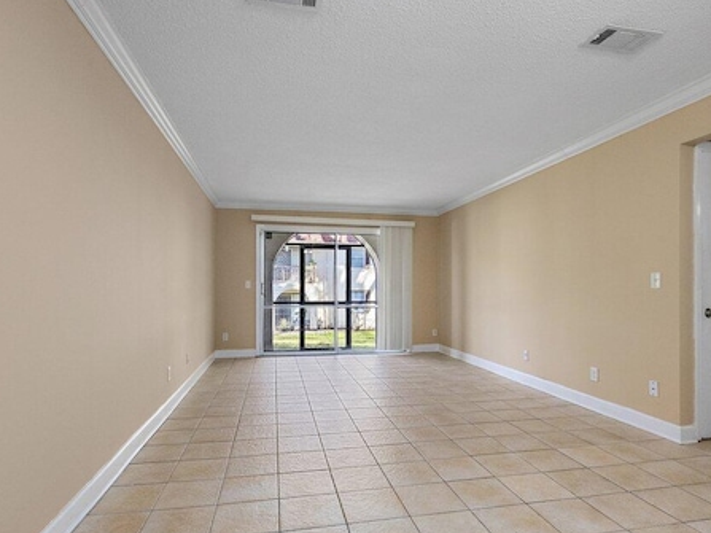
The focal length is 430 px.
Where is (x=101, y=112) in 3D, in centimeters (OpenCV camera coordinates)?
(-134, -81, 238)

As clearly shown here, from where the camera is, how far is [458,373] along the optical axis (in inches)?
223

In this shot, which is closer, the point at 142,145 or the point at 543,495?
the point at 543,495

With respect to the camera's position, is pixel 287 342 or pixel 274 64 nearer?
pixel 274 64

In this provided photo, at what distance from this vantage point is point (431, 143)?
418 cm

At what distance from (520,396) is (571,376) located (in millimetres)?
539

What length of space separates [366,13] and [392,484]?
2503 mm

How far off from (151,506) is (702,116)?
13.7ft

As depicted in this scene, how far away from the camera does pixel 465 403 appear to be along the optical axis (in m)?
4.14

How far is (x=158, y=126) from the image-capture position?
11.5 ft

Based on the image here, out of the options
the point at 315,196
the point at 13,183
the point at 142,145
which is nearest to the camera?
the point at 13,183

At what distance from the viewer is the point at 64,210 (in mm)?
1933

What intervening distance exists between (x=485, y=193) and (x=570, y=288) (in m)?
2.14

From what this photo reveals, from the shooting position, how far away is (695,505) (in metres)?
2.14

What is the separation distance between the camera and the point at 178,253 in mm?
4254

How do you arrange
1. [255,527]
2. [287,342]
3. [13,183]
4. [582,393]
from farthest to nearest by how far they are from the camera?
1. [287,342]
2. [582,393]
3. [255,527]
4. [13,183]

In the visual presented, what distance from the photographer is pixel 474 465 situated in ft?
8.70

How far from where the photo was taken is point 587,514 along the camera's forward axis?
2.06 m

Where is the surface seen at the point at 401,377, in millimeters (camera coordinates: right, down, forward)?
(588, 1413, 5361)

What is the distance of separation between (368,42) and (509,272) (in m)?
3.67

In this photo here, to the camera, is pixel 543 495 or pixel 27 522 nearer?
pixel 27 522

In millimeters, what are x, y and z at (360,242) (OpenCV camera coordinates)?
(99, -409, 7937)

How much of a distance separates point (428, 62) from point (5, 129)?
7.04ft
